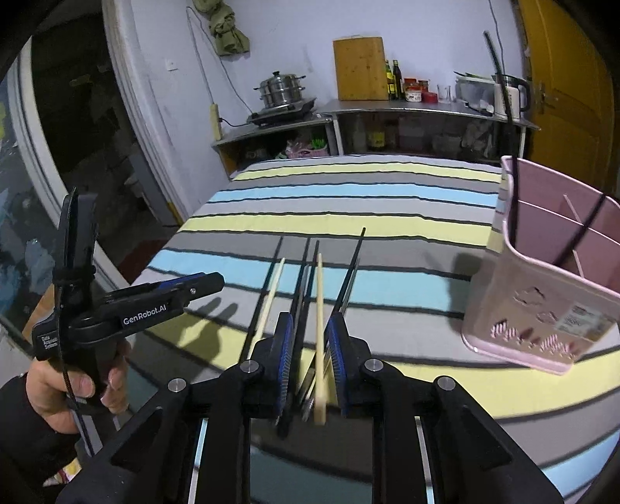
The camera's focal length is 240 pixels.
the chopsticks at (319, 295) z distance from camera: 24.8cm
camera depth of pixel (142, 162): 142.0cm
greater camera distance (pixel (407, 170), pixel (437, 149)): pixel (437, 149)
